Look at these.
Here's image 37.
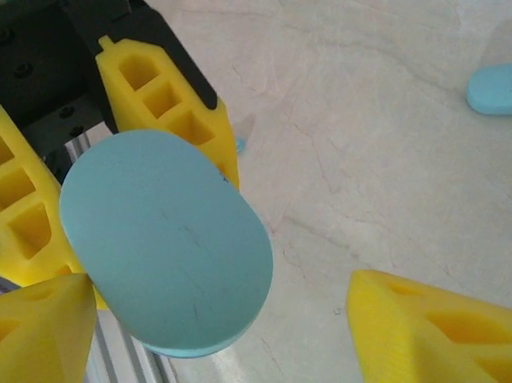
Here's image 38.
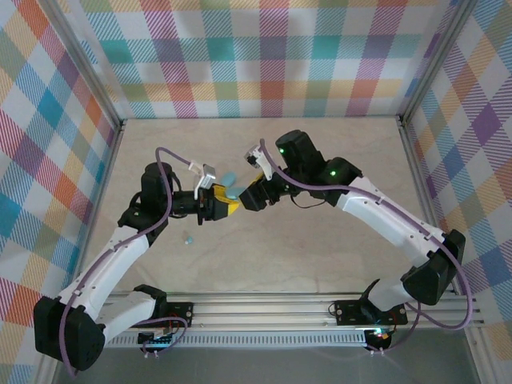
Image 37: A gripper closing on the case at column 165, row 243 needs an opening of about 0.040 m.
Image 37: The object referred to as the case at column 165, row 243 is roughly 0.058 m long.
